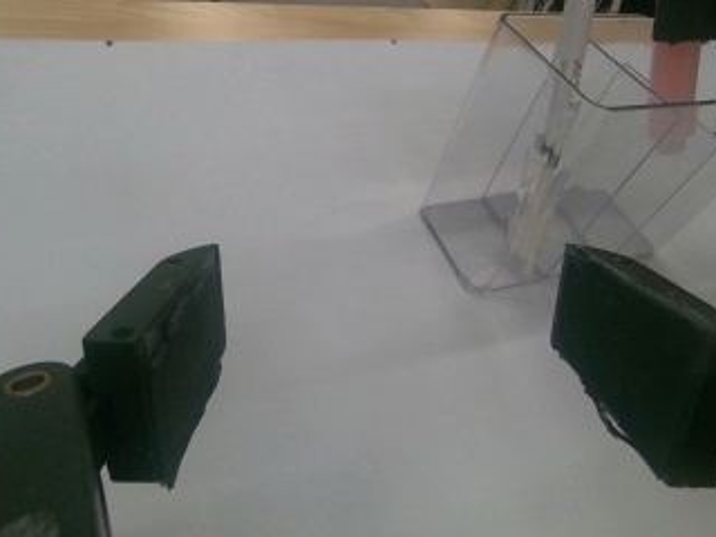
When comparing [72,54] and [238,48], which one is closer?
[72,54]

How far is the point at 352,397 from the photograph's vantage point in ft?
0.60

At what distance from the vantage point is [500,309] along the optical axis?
8.89 inches

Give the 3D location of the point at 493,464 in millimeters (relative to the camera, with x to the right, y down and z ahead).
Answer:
(49, 71, 179)

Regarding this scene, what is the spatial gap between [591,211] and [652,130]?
41 millimetres

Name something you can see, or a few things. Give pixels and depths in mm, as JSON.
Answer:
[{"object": "white pen", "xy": [549, 157], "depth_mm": 170}, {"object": "white table", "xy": [146, 144], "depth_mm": 248}]

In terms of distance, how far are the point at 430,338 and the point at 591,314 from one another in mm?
122

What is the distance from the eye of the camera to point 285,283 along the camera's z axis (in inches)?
8.28

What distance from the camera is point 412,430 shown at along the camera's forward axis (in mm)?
180

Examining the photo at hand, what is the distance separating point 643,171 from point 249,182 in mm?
174

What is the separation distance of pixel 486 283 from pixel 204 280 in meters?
0.17

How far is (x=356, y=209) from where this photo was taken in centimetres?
24.9

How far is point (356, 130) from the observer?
29.3 cm

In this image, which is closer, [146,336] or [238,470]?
[146,336]

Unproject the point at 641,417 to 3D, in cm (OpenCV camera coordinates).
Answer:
(4.4, 2.3, 7.7)

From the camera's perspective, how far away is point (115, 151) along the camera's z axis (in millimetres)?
240

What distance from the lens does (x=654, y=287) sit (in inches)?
3.04

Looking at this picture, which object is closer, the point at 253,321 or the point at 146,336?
the point at 146,336
